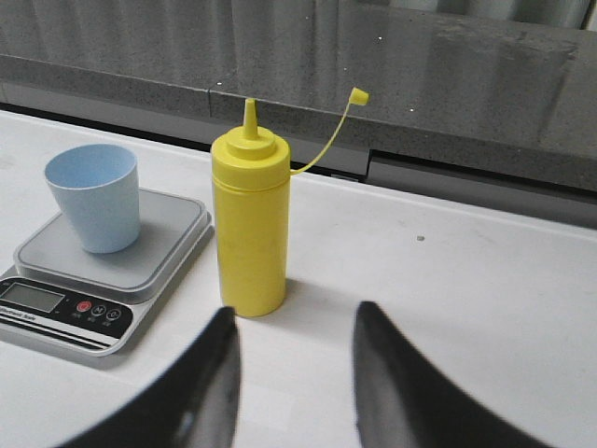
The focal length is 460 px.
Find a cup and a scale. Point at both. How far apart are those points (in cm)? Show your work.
Cup: pixel (100, 214), depth ≈ 39.4 cm
Scale: pixel (69, 298), depth ≈ 41.1 cm
Difference across the image ≈ 8.2 cm
Depth difference = 41.1 − 39.4 = 1.7 cm
Total distance = √(difference across the image² + depth difference²) = √(8.2² + 1.7²) = 8.4 cm
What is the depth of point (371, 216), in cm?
56.2
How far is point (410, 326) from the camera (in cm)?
42.8
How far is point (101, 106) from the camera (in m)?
0.689
